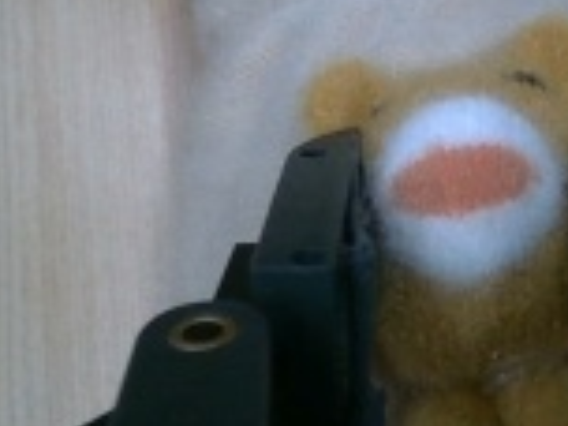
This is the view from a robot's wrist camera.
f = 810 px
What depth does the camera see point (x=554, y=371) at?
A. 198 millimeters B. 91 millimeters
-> B
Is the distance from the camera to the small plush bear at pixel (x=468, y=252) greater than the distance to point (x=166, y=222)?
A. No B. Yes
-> A
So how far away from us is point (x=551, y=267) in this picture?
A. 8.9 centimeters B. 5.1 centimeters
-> A
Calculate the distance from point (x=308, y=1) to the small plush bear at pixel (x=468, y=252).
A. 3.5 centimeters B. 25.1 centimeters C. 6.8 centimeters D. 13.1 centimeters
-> C
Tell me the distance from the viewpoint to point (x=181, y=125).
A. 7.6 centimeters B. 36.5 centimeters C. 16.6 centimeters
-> C
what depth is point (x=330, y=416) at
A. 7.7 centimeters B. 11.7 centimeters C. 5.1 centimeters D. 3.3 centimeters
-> A
